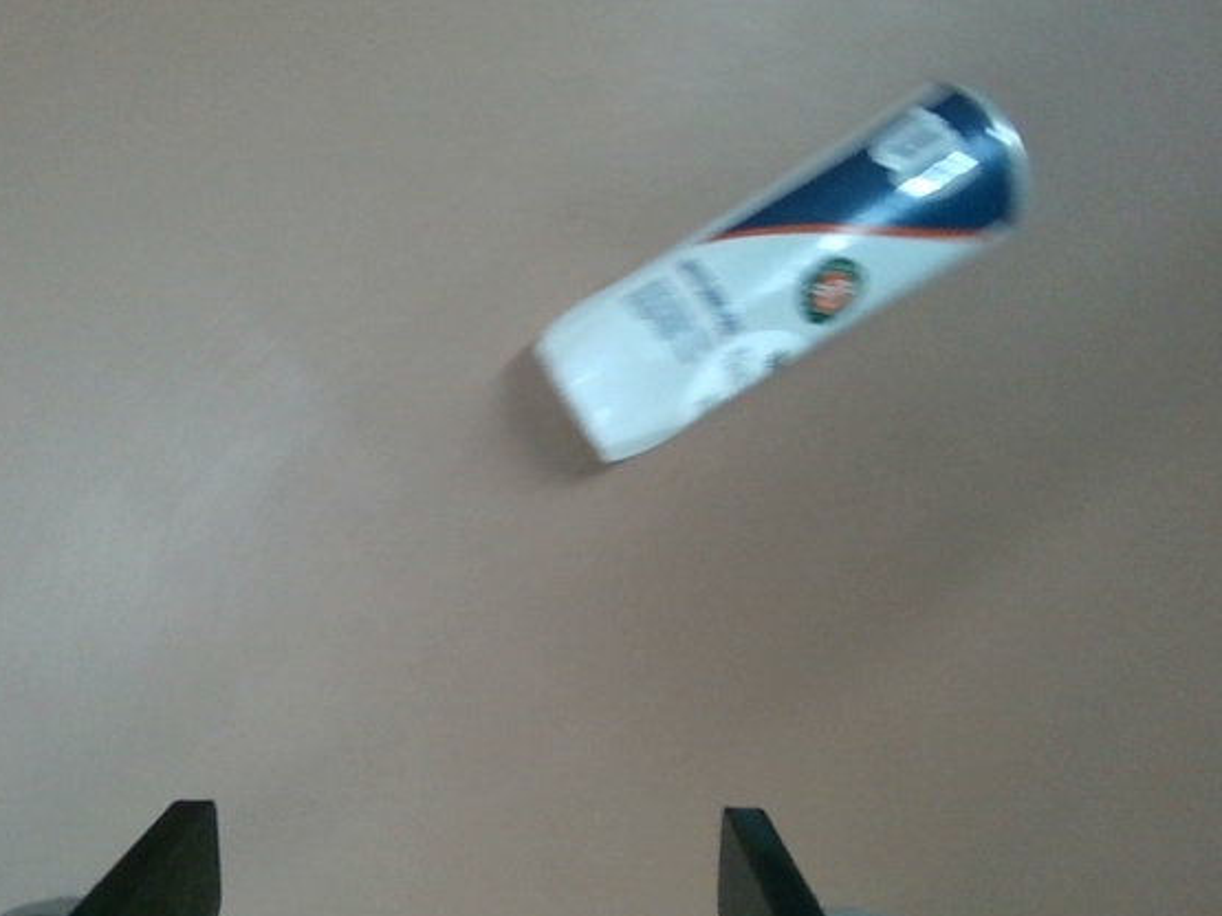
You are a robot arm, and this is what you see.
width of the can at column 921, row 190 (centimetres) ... 6.9
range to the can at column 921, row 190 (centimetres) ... 35.4
